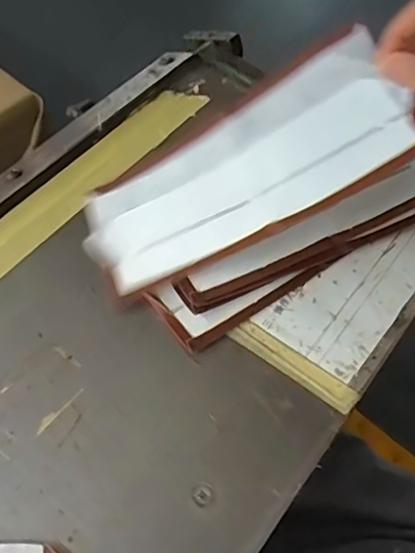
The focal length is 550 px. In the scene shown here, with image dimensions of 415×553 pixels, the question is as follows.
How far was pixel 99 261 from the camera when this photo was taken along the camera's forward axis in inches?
15.23

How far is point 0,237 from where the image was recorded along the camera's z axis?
395mm

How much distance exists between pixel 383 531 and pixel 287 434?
204 millimetres

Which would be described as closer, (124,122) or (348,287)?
(348,287)

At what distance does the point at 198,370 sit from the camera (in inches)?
13.86

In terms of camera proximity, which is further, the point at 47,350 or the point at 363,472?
the point at 363,472

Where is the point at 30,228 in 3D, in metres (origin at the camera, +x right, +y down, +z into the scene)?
(-0.129, -0.035, 0.402)

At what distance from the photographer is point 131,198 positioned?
0.406 meters

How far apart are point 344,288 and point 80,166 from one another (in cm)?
22.3

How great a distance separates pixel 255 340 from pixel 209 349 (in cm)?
3.2

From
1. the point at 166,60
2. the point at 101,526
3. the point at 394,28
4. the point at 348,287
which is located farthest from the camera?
the point at 166,60

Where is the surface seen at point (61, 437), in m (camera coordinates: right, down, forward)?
(-0.088, 0.097, 0.329)

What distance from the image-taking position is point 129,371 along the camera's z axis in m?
0.351

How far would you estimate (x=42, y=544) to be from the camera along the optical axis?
0.294 m

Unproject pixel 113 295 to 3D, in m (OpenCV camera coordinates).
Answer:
(-0.064, 0.013, 0.374)

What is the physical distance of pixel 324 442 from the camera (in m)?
0.331

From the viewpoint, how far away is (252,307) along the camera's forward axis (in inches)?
14.88

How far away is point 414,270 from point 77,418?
25.5 centimetres

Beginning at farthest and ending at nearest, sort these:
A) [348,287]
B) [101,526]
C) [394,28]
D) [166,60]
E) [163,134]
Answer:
[166,60]
[163,134]
[348,287]
[394,28]
[101,526]

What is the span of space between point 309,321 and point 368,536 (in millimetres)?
226

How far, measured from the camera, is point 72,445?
1.071ft

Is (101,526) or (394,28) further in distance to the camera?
(394,28)

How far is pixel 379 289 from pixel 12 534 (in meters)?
0.281
